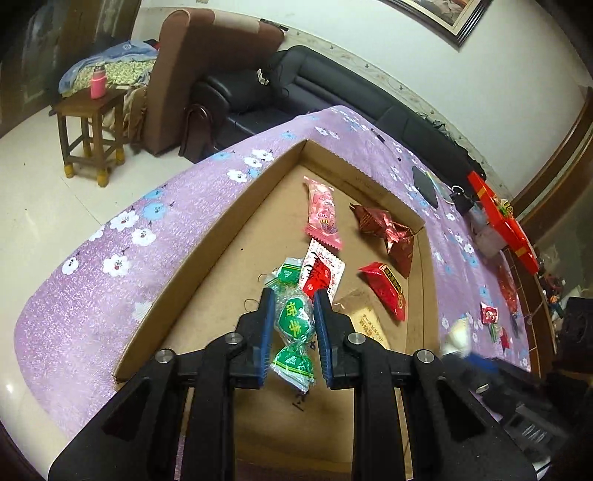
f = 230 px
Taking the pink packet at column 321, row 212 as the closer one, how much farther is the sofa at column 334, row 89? 41.2 inches
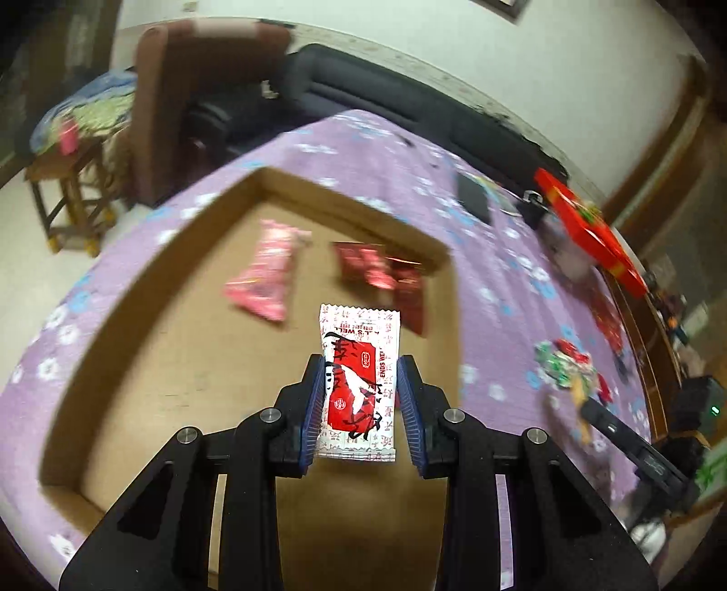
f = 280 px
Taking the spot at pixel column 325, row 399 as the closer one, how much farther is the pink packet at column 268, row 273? 3.0 inches
